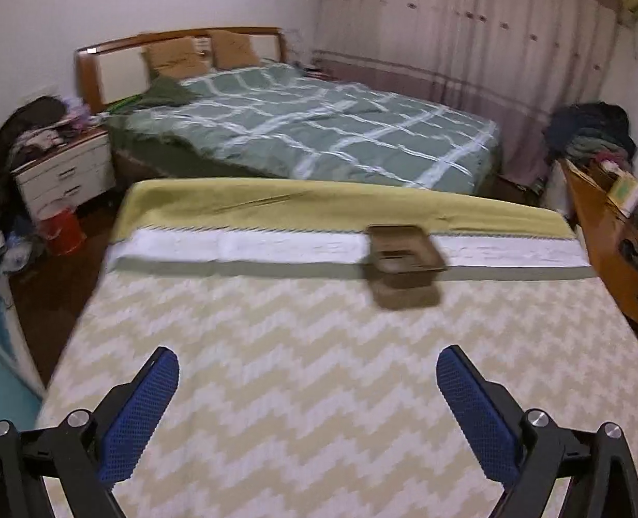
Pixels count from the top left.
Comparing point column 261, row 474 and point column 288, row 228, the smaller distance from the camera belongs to point column 261, row 474.
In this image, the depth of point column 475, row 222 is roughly 351 millimetres.
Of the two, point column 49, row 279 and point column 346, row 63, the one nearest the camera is point column 49, row 279.
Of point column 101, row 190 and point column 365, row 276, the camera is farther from point column 101, row 190.
